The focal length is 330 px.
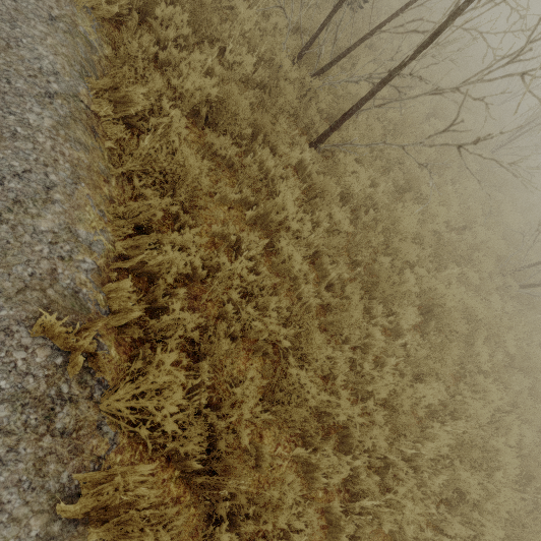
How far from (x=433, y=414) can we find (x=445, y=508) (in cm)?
141

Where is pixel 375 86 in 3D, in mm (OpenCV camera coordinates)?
(1587, -2784, 5183)

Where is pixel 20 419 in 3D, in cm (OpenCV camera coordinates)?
(-156, 93, 192)

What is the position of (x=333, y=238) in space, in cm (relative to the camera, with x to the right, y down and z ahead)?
(88, -45, 475)

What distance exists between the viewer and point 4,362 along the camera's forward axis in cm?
197

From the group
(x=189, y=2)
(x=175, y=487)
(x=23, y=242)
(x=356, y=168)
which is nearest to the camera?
(x=23, y=242)

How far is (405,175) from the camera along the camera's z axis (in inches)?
301

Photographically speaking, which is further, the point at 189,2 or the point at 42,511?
the point at 189,2

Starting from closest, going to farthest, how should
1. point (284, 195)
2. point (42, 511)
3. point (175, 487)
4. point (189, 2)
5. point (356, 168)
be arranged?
1. point (42, 511)
2. point (175, 487)
3. point (284, 195)
4. point (189, 2)
5. point (356, 168)

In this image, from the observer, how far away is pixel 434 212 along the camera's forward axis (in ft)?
25.0

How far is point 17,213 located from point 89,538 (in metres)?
2.30

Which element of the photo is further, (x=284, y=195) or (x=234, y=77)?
(x=234, y=77)

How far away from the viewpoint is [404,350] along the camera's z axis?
552 cm

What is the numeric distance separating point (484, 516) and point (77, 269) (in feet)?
20.1

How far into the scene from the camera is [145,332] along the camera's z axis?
9.86 ft

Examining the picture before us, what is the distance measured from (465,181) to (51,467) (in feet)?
37.5

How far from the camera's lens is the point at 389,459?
423 centimetres

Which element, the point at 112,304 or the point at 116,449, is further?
the point at 112,304

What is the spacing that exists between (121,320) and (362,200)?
4825 mm

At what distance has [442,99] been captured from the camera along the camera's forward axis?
12639mm

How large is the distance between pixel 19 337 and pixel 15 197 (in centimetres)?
107

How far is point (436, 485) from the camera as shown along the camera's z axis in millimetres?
4335

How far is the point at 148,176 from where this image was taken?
3557 millimetres
